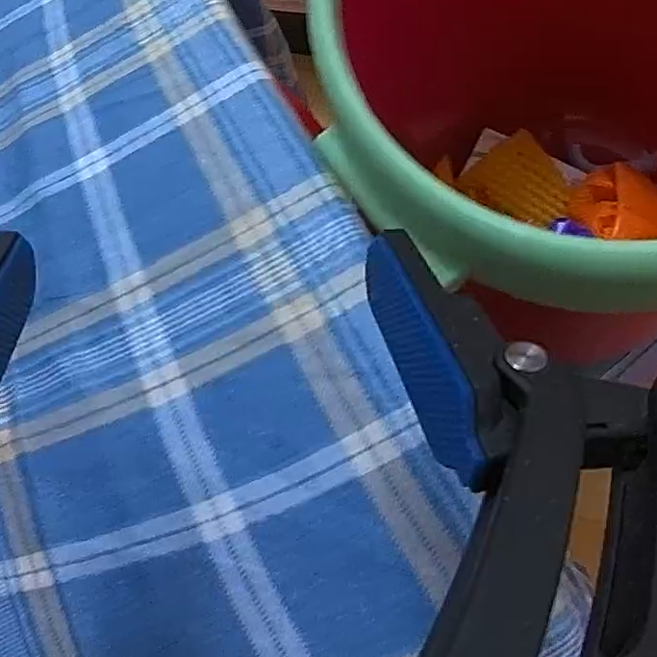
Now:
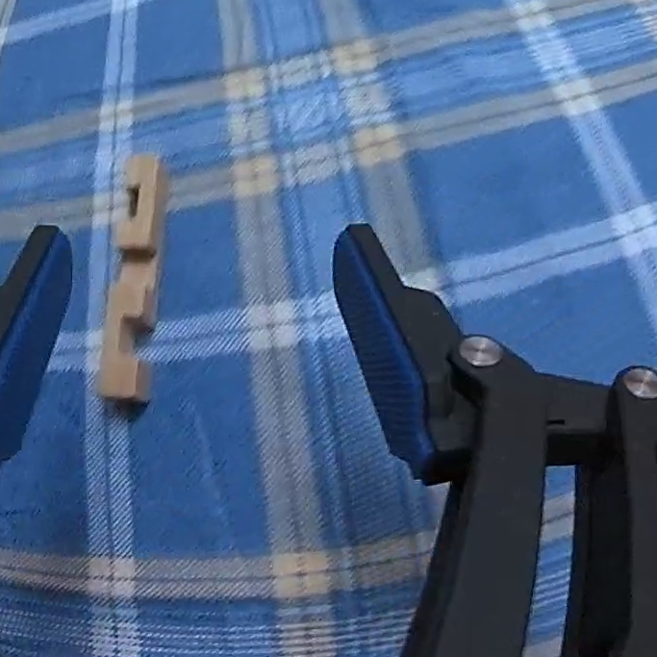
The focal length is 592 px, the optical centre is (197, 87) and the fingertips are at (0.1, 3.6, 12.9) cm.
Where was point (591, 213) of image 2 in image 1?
[172, 502]
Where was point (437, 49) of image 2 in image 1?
[43, 348]
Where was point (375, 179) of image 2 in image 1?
[0, 478]
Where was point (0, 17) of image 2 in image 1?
out of view
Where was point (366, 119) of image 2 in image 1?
out of view
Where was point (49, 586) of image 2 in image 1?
out of view
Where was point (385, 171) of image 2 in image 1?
[5, 471]
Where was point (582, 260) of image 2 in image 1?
[162, 547]
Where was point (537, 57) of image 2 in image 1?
[132, 341]
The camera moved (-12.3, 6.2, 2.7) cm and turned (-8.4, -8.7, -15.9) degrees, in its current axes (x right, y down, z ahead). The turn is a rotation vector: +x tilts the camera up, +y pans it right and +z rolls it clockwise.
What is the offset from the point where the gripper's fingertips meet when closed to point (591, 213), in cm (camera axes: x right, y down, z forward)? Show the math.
Match in image 1: (172, 502)
Lens distortion: too large to triangulate
Depth ≈ 13.3 cm
Right of the camera ≈ 10.8 cm
Down from the camera ≈ 3.4 cm
From the fingertips = (right, down, depth) - fingertips = (10.8, 3.4, 13.3) - (0.1, 3.6, 12.9) = (10.7, -0.2, 0.4) cm
Would closing now pinch that exact spot? no
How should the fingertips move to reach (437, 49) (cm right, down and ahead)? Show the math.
Match in image 1: (43, 348)
Lens distortion: too large to triangulate
Depth ≈ 18.6 cm
Right of the camera ≈ 8.0 cm
Down from the camera ≈ -1.3 cm
From the fingertips = (right, down, depth) - fingertips = (8.0, -1.3, 18.6) - (0.1, 3.6, 12.9) = (7.9, -4.9, 5.7) cm
Would closing now pinch that exact spot? no
